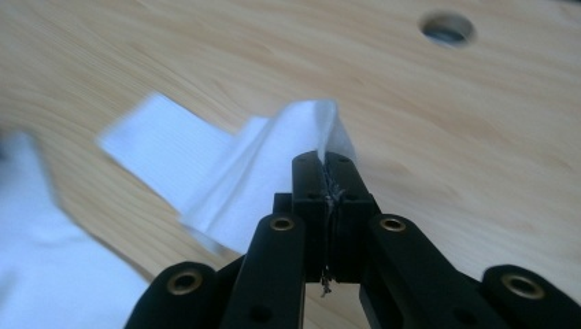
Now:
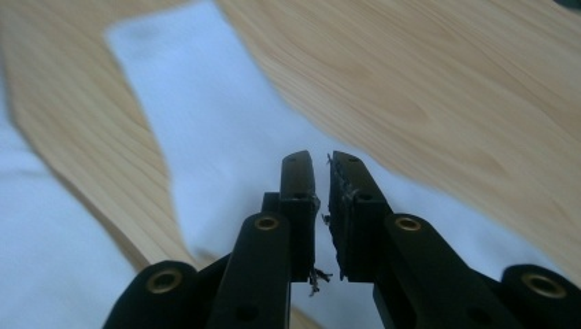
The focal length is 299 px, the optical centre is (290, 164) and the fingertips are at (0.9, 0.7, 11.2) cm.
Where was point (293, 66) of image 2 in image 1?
[242, 125]
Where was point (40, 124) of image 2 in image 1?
[77, 204]
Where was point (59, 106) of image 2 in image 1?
[88, 188]
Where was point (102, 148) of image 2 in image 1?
[122, 212]
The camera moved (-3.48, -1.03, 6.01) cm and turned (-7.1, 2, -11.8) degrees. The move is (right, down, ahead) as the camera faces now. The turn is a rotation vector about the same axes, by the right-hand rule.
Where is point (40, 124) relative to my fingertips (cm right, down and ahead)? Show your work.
In image 1: (77, 204)
Lens distortion: small
Without the rotation = (77, 204) rotated by (7.1, -2, 11.8) degrees = (61, 121)
Disparity in x = 61 - 40 = 21 px
Pixels from centre = 61 - 290 = -229 px
Depth = (focal length * move right - pixels from centre * move ahead) / disparity = (299 * (-3.48) - (-229) * 6.01) / 21 = (-1040.52 - (-1376.29)) / 21 = 335.77 / 21 = 16.0 cm
Right of the camera: about -13.5 cm
Down from the camera: about -2.2 cm
Offset = (right, down, depth) - fingertips = (-13.5, -2.2, 16.0) - (0.9, 0.7, 11.2) = (-14.4, -2.9, 4.8) cm
Between the fingers? no
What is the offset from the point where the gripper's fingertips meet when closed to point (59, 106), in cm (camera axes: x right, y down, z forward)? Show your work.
In image 1: (88, 188)
Lens distortion: small
Without the rotation = (88, 188) rotated by (7.1, -2, 11.8) degrees = (74, 107)
Disparity in x = 74 - 59 = 15 px
Pixels from centre = 74 - 290 = -216 px
Depth = (focal length * move right - pixels from centre * move ahead) / disparity = (299 * (-3.48) - (-216) * 6.01) / 15 = (-1040.52 - (-1298.16)) / 15 = 257.64 / 15 = 17.2 cm
Right of the camera = (x - centre x) * depth / focal length = (59 - 290) * 17.2 / 299 = -13.3 cm
Down from the camera = (y - centre y) * depth / focal length = (106 - 164) * 17.2 / 299 = -3.3 cm
Offset = (right, down, depth) - fingertips = (-13.3, -3.3, 17.2) - (0.9, 0.7, 11.2) = (-14.2, -4.0, 6.0) cm
Between the fingers? no
